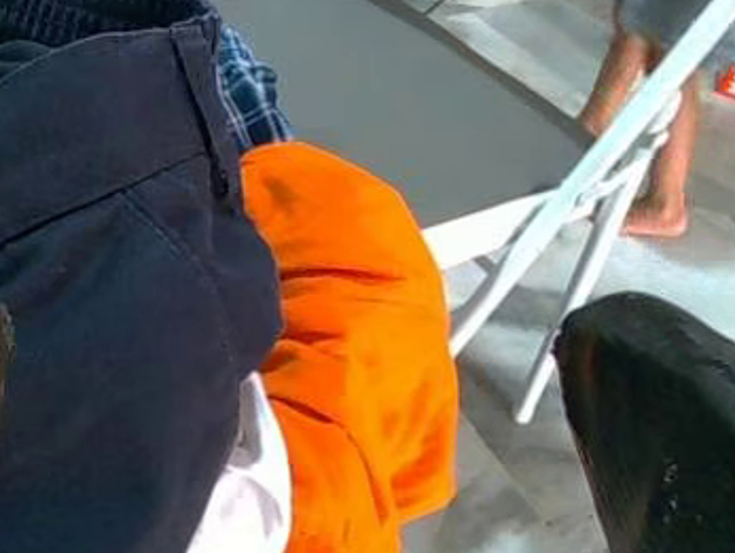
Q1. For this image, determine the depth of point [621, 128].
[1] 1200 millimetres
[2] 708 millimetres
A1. 2

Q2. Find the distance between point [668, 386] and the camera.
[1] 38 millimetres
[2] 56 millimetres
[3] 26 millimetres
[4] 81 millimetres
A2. 4

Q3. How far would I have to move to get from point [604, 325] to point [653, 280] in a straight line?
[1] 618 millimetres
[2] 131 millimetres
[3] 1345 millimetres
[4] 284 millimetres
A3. 3

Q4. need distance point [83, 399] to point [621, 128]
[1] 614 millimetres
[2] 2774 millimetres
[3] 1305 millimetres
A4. 1

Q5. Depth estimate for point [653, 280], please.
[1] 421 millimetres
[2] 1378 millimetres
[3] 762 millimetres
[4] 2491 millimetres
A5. 2

